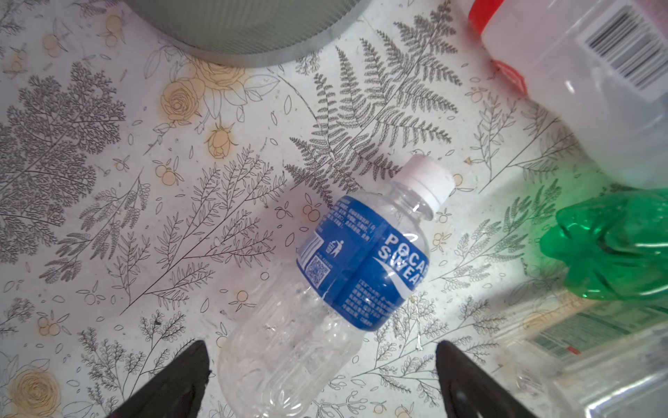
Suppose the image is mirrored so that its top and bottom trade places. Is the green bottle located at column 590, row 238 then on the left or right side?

right

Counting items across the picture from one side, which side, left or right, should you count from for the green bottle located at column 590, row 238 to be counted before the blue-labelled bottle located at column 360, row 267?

right

